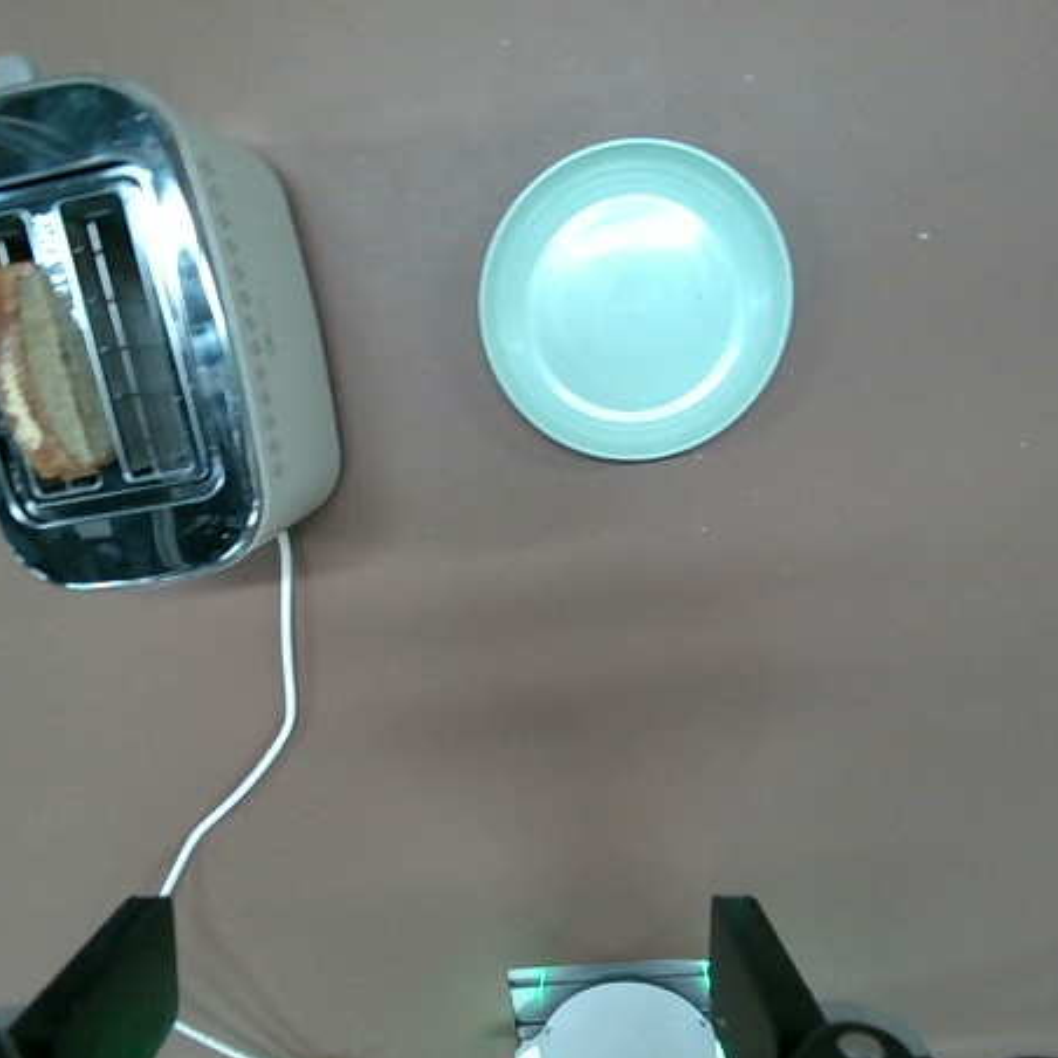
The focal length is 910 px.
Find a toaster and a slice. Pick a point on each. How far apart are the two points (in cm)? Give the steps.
Toaster: pixel (155, 223), depth ≈ 43.7 cm
Slice: pixel (36, 352), depth ≈ 42.7 cm
Offset across the image ≈ 8.4 cm
Depth offset = 43.7 − 42.7 = 1.0 cm
Total distance = √(offset across the image² + depth offset²) = √(8.4² + 1.0²) = 8.5 cm
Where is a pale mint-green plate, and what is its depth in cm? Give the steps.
Pixel: (640, 270)
Edge pixels: (636, 139), (636, 459)
Apparent size = 459 − 139 = 320 px
True size ≈ 19.9 cm
Distance = focal length × true size / apparent size = 910 × 19.9 / 320 = 56.6 cm
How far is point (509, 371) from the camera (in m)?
0.60
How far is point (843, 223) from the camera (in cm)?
57.9
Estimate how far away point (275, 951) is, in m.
0.76
